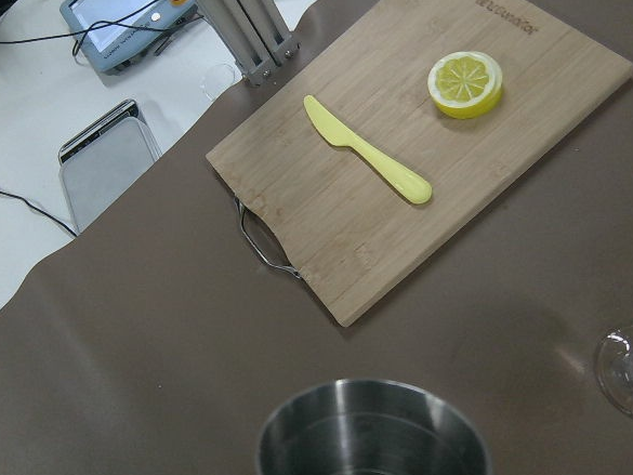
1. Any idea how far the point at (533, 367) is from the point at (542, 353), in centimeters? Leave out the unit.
1.3
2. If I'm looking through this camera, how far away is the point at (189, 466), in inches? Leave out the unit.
17.1
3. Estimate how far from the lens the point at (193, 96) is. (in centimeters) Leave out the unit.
73.5
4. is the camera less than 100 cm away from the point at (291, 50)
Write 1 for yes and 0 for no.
1
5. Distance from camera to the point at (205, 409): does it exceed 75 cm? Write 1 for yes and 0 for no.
0
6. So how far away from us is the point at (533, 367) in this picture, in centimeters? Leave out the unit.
37.6
